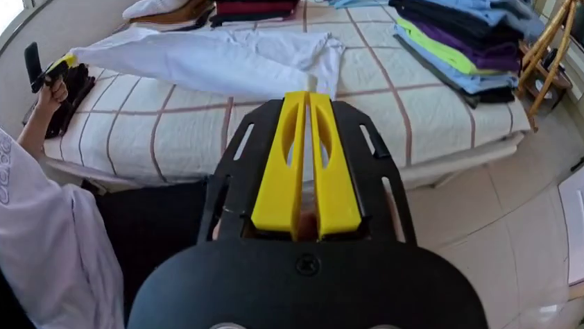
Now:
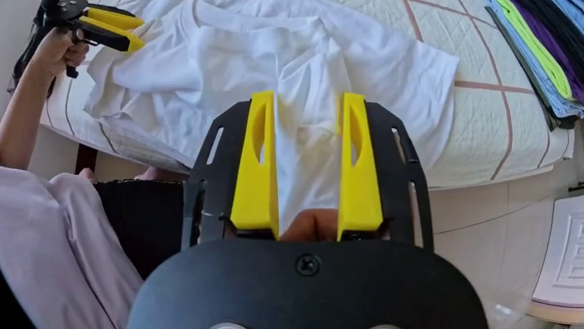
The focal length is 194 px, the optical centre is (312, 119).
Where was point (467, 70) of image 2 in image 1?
[354, 85]
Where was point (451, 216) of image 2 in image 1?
[433, 234]
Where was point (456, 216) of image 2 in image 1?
[439, 233]
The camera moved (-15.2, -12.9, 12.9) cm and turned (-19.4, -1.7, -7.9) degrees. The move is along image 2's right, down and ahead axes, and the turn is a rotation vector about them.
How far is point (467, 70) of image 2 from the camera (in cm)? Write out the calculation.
In image 1: (354, 85)
Lens distortion: too large to triangulate
Estimated depth ≈ 28.7 cm
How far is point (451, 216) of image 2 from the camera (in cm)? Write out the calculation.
In image 1: (433, 234)
Lens distortion: too large to triangulate
Estimated depth ≈ 78.2 cm
